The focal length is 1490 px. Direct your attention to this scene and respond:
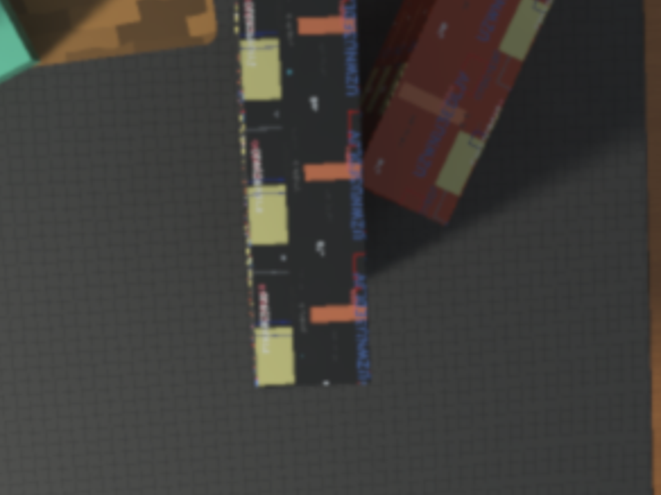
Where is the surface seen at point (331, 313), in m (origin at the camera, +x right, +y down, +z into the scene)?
(0.001, 0.032, 0.733)

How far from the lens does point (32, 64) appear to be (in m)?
0.999

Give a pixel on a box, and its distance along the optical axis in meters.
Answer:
(304, 181), 0.725 meters

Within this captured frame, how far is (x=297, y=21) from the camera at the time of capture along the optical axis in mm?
717

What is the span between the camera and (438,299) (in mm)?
1046

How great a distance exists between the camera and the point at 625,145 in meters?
1.043

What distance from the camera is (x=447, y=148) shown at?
2.730 feet

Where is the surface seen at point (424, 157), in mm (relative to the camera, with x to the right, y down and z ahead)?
(53, -50, 832)

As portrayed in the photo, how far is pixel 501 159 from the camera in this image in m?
1.038

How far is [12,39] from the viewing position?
0.960m

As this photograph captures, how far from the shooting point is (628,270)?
1.052 metres
